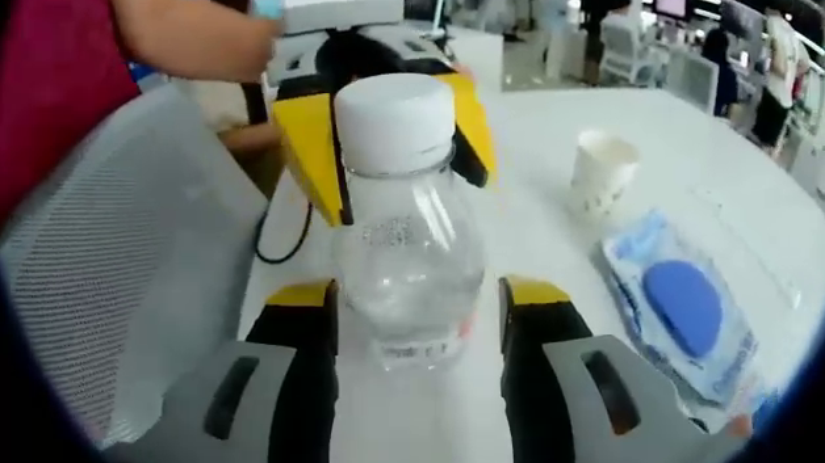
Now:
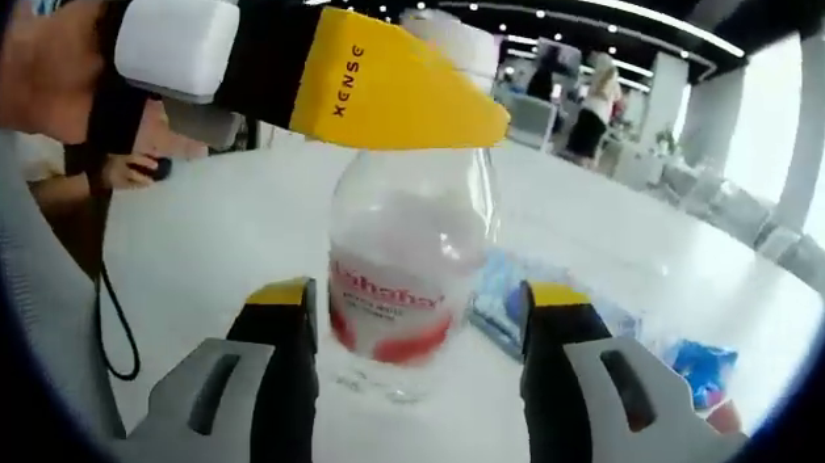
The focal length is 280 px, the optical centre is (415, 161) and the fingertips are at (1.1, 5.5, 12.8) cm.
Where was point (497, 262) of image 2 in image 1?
[647, 228]
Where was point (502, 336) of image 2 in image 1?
[627, 307]
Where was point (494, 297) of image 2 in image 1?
[633, 263]
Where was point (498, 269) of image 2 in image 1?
[647, 235]
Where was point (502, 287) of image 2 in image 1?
[645, 255]
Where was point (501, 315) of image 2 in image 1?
[633, 283]
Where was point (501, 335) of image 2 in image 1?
[626, 305]
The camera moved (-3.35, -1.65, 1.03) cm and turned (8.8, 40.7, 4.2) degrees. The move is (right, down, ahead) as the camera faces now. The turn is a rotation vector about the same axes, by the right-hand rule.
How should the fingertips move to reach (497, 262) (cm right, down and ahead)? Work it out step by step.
Same point in image 1: (647, 228)
Lens distortion: too large to triangulate
Depth by eye ≈ 28.2 cm
Right of the camera ≈ 8.9 cm
Down from the camera ≈ 11.1 cm
Offset = (right, down, depth) - fingertips = (8.9, 11.1, 28.2) - (1.1, 5.5, 12.8) = (7.8, 5.6, 15.4) cm
Between the fingers? no
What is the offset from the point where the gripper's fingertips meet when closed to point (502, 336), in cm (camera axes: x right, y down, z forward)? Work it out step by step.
Same point in image 1: (627, 307)
Lens distortion: too large to triangulate
Depth by eye ≈ 20.3 cm
Right of the camera ≈ 7.7 cm
Down from the camera ≈ 15.5 cm
Offset = (right, down, depth) - fingertips = (7.7, 15.5, 20.3) - (1.1, 5.5, 12.8) = (6.6, 10.0, 7.5) cm
Between the fingers? no
